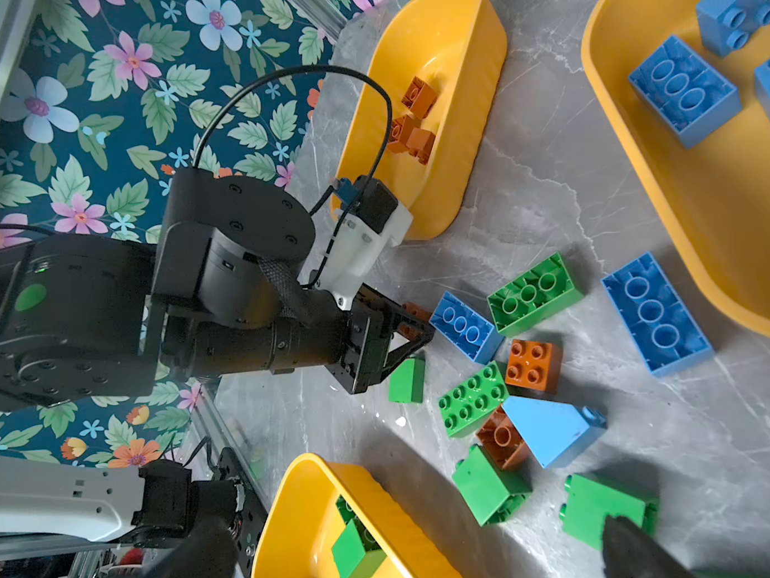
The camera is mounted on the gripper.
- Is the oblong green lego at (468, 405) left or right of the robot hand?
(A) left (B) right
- (B) right
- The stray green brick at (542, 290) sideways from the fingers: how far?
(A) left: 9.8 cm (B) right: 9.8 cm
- (B) right: 9.8 cm
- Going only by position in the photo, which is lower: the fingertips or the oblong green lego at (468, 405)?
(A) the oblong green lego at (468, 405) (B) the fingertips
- (B) the fingertips
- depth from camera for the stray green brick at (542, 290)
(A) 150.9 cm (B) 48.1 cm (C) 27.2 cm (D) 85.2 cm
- (C) 27.2 cm
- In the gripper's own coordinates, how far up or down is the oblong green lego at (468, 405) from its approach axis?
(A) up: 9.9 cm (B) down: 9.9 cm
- (B) down: 9.9 cm
